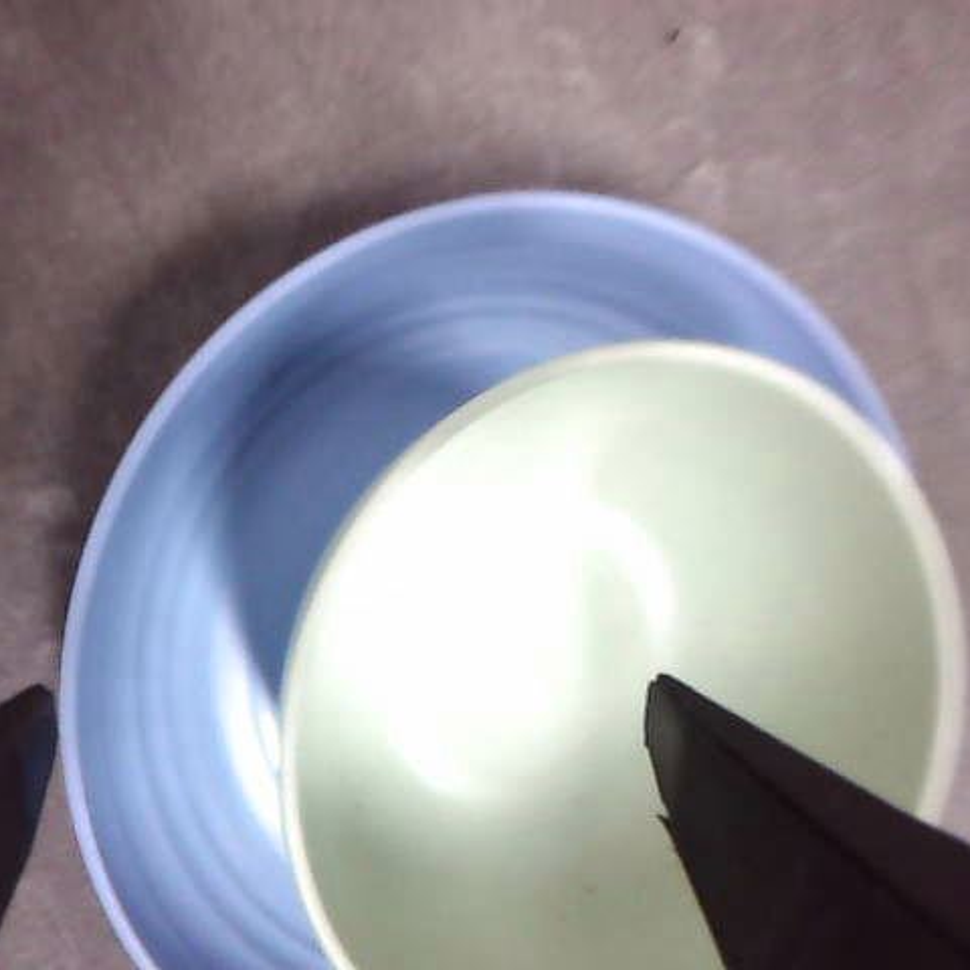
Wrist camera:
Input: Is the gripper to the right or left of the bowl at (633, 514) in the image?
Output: left
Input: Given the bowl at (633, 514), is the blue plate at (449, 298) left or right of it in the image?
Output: left
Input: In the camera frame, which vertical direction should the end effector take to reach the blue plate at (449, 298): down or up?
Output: up
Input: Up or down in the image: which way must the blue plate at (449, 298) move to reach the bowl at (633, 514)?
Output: down
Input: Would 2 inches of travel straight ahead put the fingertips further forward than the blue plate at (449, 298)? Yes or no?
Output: no
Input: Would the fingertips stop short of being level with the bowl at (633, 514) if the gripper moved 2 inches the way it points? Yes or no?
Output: yes
